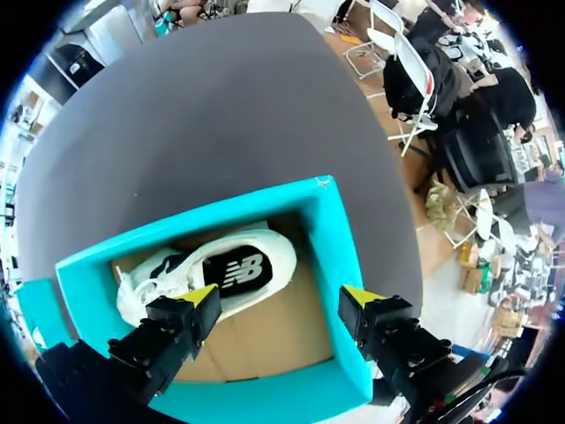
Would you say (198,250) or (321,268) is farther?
(321,268)

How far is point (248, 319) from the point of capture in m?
0.257

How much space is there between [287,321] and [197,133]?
344 mm

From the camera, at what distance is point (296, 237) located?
276 mm

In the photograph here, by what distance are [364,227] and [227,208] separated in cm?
24.4

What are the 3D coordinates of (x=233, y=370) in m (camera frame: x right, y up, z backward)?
(-0.085, -0.276, -0.243)

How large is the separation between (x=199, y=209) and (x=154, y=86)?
38.6 cm

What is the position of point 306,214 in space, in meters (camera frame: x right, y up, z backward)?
(0.033, 0.003, -0.234)

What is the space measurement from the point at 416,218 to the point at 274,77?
4.536 feet

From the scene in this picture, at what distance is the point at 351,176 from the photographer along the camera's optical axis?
30.1cm

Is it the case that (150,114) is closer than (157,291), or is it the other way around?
(157,291)

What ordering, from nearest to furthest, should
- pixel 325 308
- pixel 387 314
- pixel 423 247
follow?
1. pixel 387 314
2. pixel 325 308
3. pixel 423 247

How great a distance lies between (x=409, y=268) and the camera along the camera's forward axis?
0.997ft

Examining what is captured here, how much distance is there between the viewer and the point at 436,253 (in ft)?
3.815

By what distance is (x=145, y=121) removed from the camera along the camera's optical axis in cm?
26.2

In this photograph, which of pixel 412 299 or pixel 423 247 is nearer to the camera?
pixel 412 299

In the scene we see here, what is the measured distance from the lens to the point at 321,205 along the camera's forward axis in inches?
6.85

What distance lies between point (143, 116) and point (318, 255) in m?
0.416

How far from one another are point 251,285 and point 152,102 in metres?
0.400

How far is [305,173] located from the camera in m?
0.291

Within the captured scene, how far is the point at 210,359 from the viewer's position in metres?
0.241

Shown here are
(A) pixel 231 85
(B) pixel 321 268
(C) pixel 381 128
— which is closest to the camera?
(B) pixel 321 268

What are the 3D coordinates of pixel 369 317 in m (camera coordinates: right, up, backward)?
(0.040, -0.046, -0.069)
